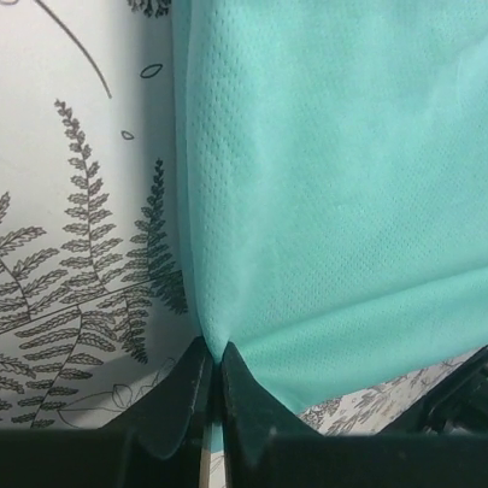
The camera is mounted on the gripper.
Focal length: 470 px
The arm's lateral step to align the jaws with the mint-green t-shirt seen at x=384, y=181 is 5.5 centimetres to the right.
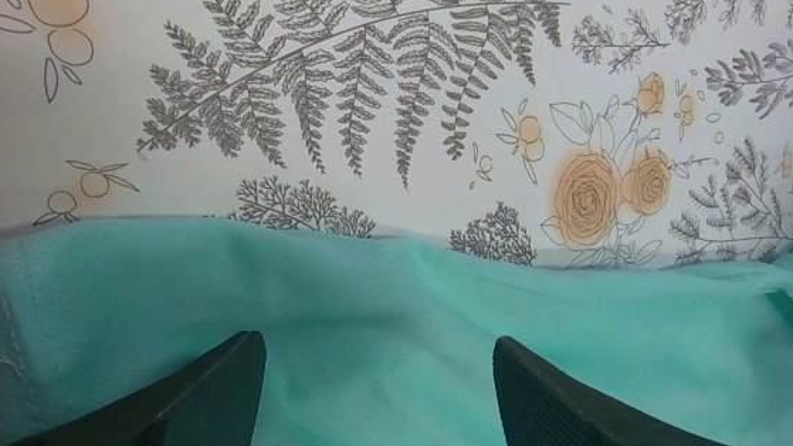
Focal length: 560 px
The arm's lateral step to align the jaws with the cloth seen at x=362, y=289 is 0.4 centimetres to the left.
